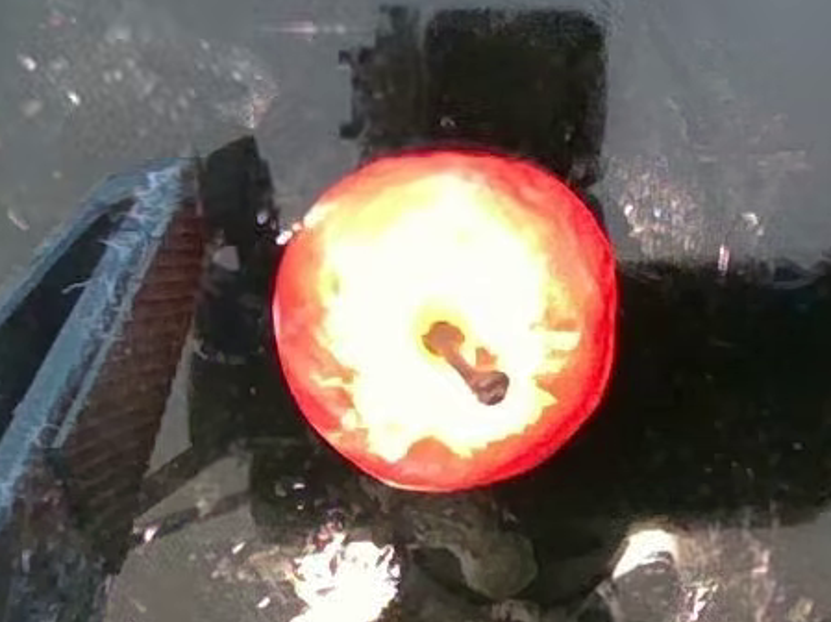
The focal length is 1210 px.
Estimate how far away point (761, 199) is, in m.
0.14
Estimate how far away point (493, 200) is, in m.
0.11
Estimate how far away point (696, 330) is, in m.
0.14
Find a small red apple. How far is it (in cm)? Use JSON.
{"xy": [446, 271], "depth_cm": 11.1}
